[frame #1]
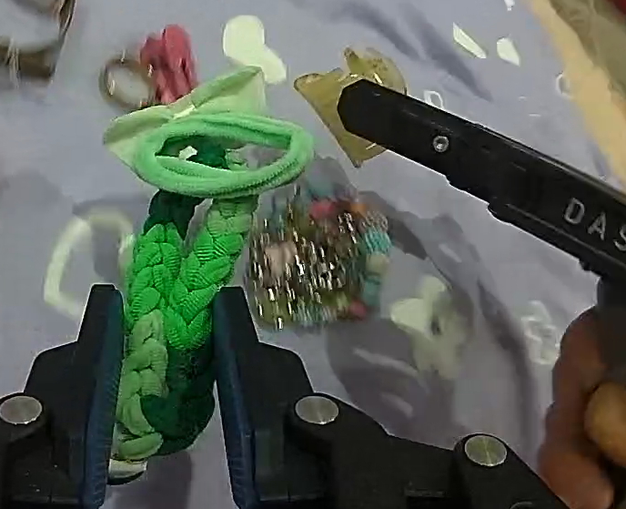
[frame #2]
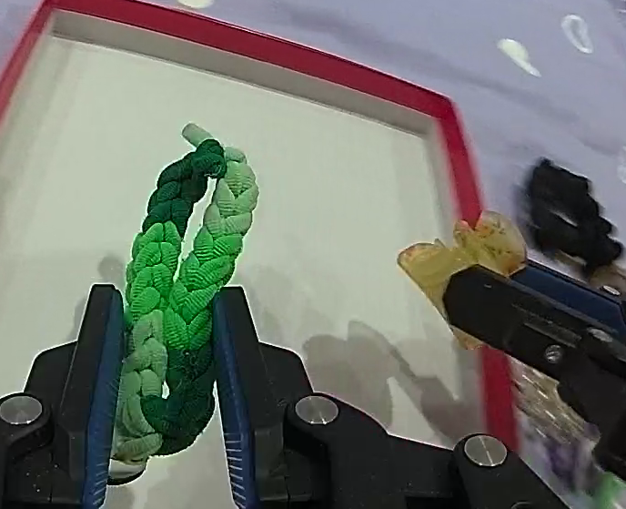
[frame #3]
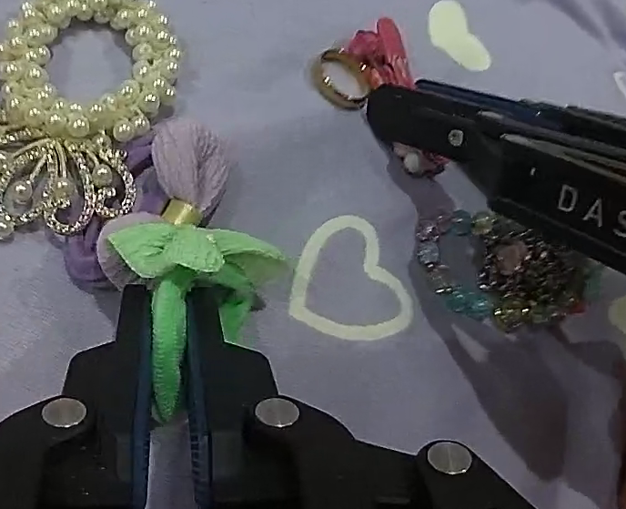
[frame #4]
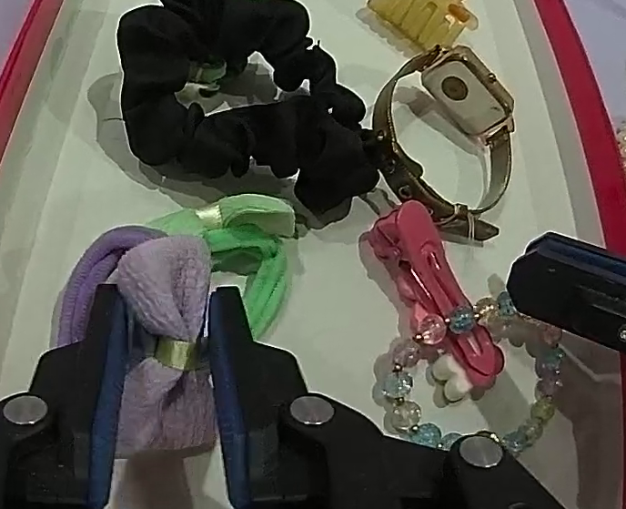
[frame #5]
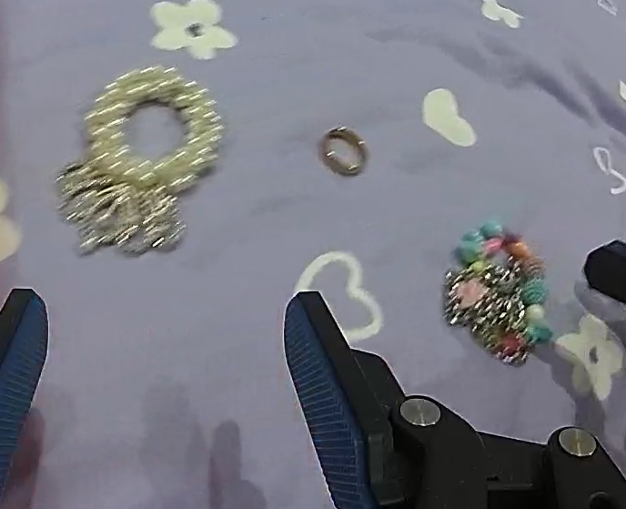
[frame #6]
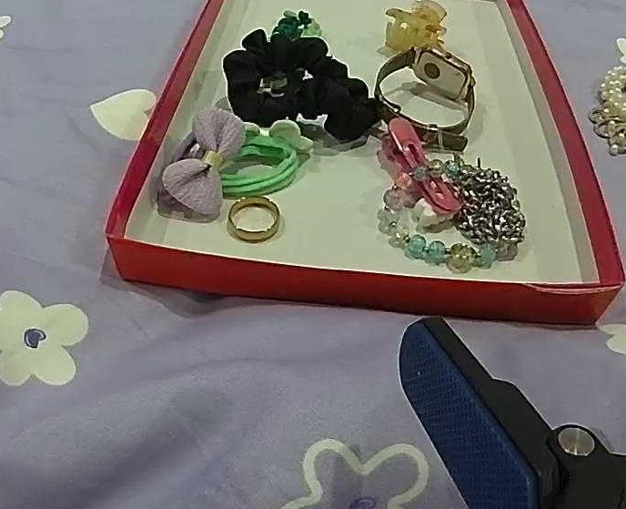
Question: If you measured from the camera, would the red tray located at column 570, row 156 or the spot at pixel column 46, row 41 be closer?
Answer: red tray located at column 570, row 156

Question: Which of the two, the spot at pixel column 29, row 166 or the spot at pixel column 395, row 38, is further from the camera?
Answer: spot at pixel column 395, row 38

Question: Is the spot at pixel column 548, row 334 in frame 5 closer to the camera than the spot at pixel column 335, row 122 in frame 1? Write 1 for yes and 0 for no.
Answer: 0

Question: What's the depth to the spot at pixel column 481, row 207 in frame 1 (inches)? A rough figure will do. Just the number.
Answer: 13

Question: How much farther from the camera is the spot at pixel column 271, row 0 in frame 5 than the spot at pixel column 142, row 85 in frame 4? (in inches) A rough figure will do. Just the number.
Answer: 6

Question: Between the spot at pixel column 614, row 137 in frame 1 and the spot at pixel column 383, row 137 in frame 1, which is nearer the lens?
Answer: spot at pixel column 383, row 137 in frame 1

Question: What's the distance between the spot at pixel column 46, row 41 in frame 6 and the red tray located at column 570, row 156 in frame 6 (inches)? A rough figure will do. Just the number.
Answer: 13

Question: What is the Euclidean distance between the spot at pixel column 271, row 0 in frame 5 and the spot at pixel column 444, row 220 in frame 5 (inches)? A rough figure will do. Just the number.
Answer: 6

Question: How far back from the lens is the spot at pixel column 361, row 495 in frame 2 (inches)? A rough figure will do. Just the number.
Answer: 3

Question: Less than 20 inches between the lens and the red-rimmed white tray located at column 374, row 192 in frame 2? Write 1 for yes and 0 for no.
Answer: 1

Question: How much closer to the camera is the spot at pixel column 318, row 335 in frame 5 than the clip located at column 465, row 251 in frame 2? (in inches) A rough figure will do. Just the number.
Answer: 3

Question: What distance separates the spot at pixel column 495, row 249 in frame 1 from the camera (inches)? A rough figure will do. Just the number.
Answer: 13

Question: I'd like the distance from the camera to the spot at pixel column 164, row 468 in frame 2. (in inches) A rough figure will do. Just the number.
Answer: 7

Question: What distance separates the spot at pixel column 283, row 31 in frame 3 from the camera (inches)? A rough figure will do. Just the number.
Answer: 7

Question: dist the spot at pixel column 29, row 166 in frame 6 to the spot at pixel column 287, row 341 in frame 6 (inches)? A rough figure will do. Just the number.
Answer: 6

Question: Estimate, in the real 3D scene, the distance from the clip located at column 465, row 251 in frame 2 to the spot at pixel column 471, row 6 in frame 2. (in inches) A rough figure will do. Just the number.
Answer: 11

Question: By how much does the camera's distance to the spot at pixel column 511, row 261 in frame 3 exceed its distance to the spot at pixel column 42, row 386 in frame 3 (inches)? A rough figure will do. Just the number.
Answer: 3

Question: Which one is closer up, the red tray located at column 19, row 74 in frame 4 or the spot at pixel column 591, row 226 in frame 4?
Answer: red tray located at column 19, row 74 in frame 4

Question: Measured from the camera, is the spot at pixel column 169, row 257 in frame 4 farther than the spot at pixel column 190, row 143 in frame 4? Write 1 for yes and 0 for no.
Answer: 0

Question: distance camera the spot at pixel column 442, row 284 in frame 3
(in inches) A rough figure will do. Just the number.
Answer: 7

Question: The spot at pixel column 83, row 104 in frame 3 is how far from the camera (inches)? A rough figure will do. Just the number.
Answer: 6

